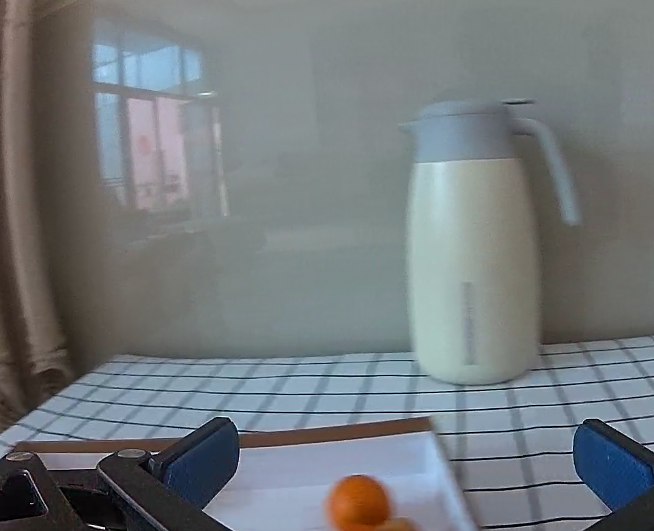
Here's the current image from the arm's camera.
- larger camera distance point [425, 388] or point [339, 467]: point [425, 388]
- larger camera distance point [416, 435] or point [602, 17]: point [602, 17]
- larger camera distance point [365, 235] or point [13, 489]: point [365, 235]
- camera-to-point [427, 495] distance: 12 inches
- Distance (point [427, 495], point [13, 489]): 11 inches
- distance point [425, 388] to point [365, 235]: 8 inches
